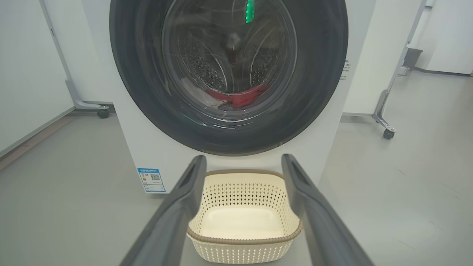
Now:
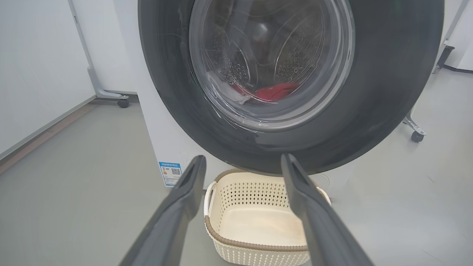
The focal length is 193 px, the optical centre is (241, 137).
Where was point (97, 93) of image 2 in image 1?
[76, 105]
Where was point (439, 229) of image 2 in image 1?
[410, 218]
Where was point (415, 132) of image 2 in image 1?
[386, 130]
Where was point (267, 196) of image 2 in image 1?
[246, 196]
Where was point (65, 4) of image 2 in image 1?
[41, 16]
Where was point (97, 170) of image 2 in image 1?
[76, 180]
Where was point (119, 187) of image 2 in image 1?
[98, 196]
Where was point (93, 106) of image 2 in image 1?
[71, 118]
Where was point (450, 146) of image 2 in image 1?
[419, 141]
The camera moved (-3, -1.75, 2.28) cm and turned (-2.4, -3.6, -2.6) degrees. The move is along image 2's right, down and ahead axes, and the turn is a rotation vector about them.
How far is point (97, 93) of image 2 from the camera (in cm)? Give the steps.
Same point in image 1: (76, 105)
Lens distortion: too large to triangulate
Estimated depth: about 96.3 cm
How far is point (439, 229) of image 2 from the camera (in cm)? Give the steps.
Same point in image 1: (410, 218)
Lens distortion: too large to triangulate
Estimated depth: about 53.4 cm
